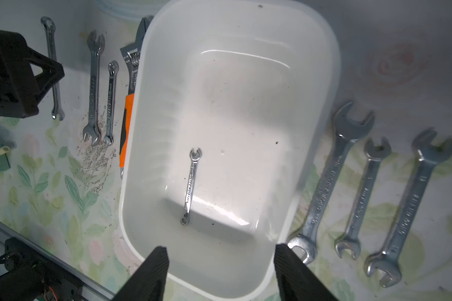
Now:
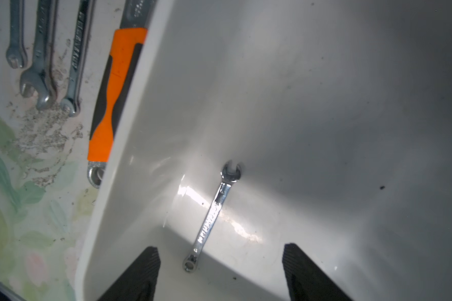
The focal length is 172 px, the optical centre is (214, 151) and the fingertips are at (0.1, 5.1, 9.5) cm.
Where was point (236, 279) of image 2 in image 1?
[214, 225]
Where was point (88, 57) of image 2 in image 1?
[115, 112]
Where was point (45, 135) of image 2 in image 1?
[96, 160]
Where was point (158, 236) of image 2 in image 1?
[163, 205]
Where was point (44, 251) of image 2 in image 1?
[100, 237]
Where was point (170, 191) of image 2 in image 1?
[165, 174]
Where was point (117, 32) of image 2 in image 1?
[127, 96]
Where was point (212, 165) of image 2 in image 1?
[185, 152]
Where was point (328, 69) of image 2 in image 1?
[229, 88]
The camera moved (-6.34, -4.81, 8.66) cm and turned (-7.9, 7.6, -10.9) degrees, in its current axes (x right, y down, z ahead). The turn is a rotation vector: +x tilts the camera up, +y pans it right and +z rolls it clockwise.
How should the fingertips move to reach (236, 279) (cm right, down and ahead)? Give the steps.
Same point in image 1: (214, 225)
Lens distortion: small
Corrected for the turn = (214, 225) rotated by (7.9, -7.6, 10.9) degrees = (180, 196)
Shift in y = 196 - 279 = -83 px
Pixels from centre = 196 - 151 = 45 px
Depth = (focal length · move down - pixels from centre · move ahead) / shift = (172 · (-4.81) - 45 · 8.66) / (-83) = (-827.32 - 389.7) / (-83) = -1217.02 / (-83) = 14.7 cm
Right of the camera ≈ 1.9 cm
Down from the camera ≈ 10.2 cm
Offset = (right, down, depth) - fingertips = (1.9, 10.2, 14.7) - (0.1, 5.1, 9.5) = (1.8, 5.1, 5.2) cm
Between the fingers? no
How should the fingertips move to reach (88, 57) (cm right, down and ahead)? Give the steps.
Same point in image 1: (115, 112)
Lens distortion: small
Corrected for the turn = (115, 112) rotated by (7.9, -7.6, 10.9) degrees = (89, 58)
Shift in x = 89 - 88 = 1 px, too small to triangulate
Depth by eye ≈ 13.6 cm
Right of the camera ≈ -10.0 cm
Down from the camera ≈ -7.0 cm
Offset = (right, down, depth) - fingertips = (-10.0, -7.0, 13.6) - (0.1, 5.1, 9.5) = (-10.1, -12.1, 4.1) cm
Between the fingers? no
